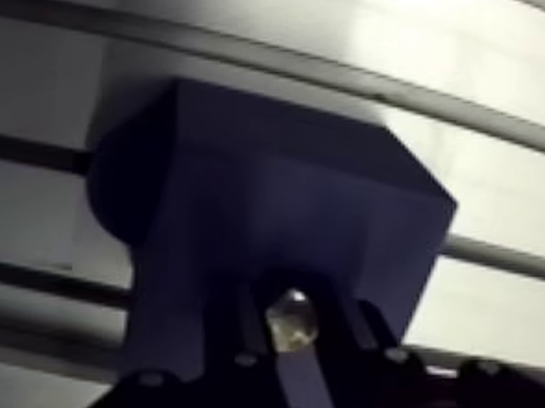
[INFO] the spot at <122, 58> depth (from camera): 0.224 m.
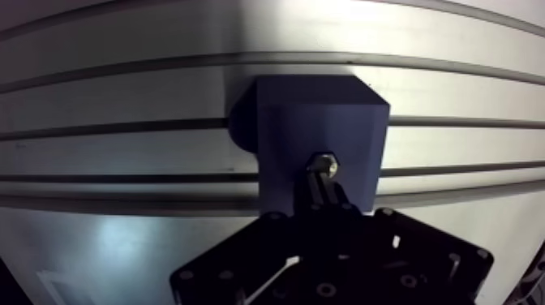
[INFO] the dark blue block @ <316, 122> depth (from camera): 0.167 m.
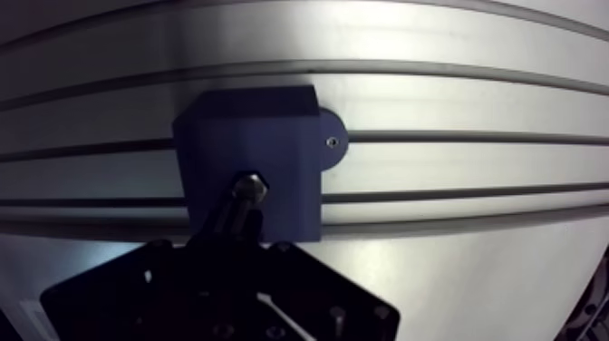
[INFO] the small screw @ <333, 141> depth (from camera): 0.232 m.
